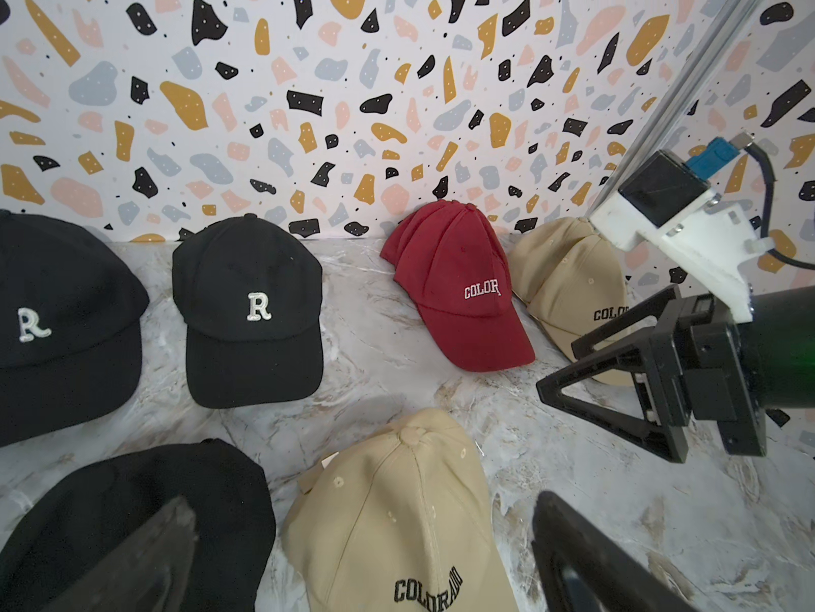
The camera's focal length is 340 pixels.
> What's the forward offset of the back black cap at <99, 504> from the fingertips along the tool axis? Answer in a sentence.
The approach depth from the fingertips to the back black cap at <99, 504> is about 3.2 in.
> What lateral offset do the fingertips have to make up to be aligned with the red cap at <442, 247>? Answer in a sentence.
The left-right offset of the red cap at <442, 247> with respect to the end effector is 4.7 in to the right.
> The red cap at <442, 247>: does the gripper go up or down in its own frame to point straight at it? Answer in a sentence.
In the gripper's own frame, pointing straight at the red cap at <442, 247> requires the gripper to move down.
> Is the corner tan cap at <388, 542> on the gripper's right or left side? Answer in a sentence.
For alignment with the corner tan cap at <388, 542>, the direction of travel is right.
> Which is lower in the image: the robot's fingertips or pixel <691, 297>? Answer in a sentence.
In the image, the robot's fingertips appear lower than pixel <691, 297>.
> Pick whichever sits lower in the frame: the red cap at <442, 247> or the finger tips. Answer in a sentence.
The finger tips are lower in the frame.
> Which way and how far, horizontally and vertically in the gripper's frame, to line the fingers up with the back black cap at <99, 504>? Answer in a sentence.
The sideways and vertical offset from the gripper's axis to the back black cap at <99, 504> is 6.6 in to the left and 4.3 in down.
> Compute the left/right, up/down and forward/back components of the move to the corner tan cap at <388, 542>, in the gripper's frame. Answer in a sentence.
The fingertips will meet the corner tan cap at <388, 542> after a gripper-frame move of 0.8 in to the right, 6.7 in down and 3.8 in forward.
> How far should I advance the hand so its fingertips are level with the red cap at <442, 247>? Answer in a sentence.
The red cap at <442, 247> lies ahead of the gripper tips, along the gripper axis, by 16.7 in.
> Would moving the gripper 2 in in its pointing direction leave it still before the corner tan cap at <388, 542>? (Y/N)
Y.
